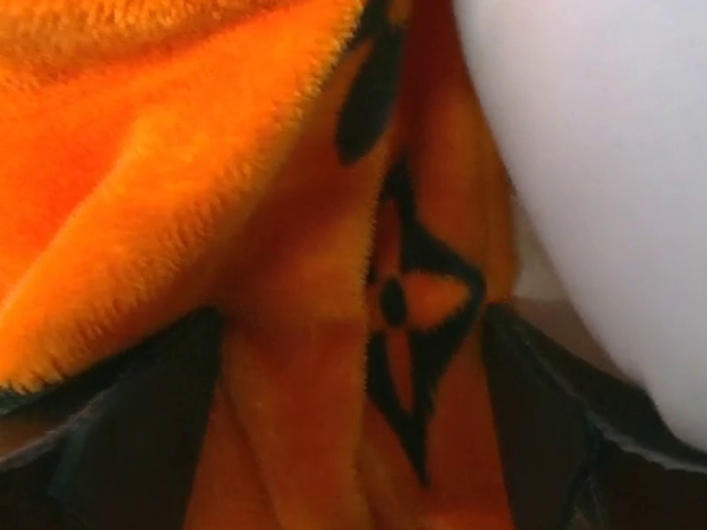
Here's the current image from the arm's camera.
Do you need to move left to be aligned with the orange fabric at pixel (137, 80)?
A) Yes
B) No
A
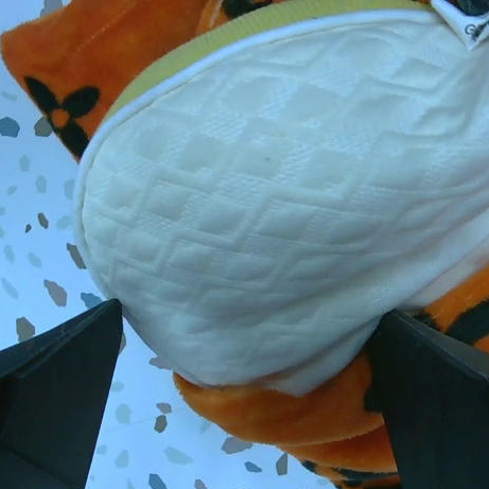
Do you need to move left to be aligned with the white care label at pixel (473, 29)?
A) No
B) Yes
A
